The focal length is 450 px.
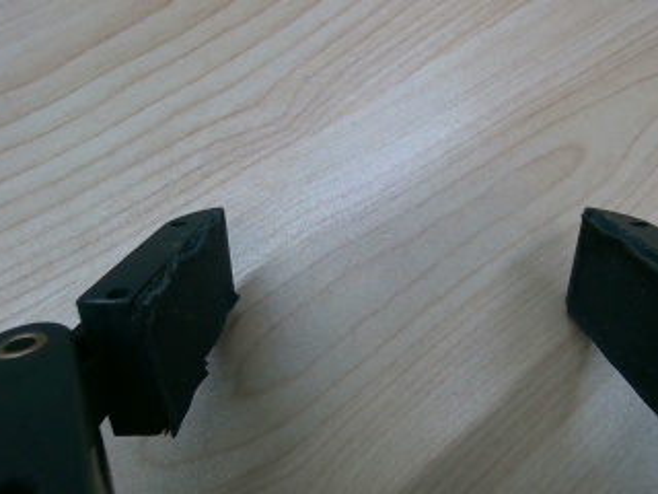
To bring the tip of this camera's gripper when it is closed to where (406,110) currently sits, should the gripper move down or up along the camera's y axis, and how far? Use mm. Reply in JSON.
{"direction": "up", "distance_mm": 41}

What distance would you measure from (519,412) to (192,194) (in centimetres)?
9.4

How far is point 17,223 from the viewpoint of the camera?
0.12 m

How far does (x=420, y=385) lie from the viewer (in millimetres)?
96

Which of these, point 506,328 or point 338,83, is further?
point 338,83

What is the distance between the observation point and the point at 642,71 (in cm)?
12.3

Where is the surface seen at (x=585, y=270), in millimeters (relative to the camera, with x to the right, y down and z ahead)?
(51, 5, 84)

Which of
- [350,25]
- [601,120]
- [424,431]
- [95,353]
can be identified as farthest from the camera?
[350,25]

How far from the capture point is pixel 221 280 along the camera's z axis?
9.0 cm

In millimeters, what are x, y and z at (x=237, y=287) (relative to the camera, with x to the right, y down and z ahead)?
(-21, 10, 109)

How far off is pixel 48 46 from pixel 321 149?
0.09 meters

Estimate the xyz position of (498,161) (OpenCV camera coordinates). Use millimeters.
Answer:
(45, -23, 115)

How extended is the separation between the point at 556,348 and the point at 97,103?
13.8cm

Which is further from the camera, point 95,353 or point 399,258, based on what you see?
point 399,258

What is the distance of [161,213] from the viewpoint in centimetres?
11.8

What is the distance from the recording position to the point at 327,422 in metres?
0.10

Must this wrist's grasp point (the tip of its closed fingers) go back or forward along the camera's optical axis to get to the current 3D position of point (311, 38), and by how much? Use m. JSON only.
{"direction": "forward", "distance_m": 0.028}

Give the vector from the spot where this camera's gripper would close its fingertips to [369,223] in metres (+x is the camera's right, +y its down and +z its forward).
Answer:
(-0.010, -0.008, 0.002)

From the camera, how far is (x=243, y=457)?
95 millimetres

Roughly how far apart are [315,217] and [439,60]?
6.3 cm

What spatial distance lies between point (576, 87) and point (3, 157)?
6.33 inches

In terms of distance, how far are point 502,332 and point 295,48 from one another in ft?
0.33

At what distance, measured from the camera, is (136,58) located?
139 mm

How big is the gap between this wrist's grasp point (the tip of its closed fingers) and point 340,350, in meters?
0.03

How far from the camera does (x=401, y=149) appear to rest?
120mm

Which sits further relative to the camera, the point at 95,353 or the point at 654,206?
the point at 654,206

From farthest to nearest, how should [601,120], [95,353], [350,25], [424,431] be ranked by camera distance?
[350,25] > [601,120] > [424,431] > [95,353]
